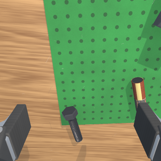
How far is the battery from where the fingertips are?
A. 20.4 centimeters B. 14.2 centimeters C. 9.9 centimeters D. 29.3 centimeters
C
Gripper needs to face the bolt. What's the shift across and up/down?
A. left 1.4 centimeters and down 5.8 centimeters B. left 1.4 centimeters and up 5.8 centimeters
A
